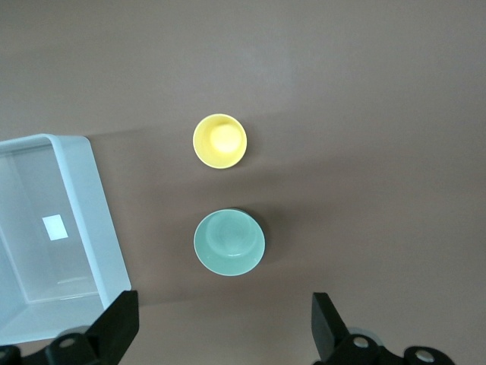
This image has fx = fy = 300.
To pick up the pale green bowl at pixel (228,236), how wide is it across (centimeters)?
The pale green bowl at pixel (228,236) measures 12.0 centimeters across.
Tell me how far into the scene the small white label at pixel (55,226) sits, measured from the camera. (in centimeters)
From where the picture was taken, the small white label at pixel (55,226) is about 54.3 centimeters away.
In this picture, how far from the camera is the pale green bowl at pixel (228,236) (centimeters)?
The pale green bowl at pixel (228,236) appears at a camera distance of 53.7 centimeters.
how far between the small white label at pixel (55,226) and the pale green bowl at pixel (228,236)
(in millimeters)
The 3D distance between the small white label at pixel (55,226) and the pale green bowl at pixel (228,236) comes to 325 millimeters.
